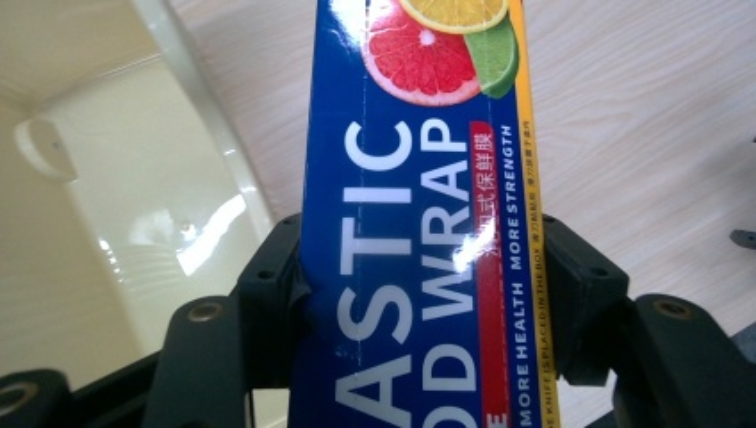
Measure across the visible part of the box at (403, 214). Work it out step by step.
Real size ≈ 5.3 cm
Edge pixels: (304, 214), (539, 214)
Size in the image = 539 - 304 = 235 px
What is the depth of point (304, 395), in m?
0.077
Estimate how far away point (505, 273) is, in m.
0.084
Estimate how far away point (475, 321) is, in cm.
8.1
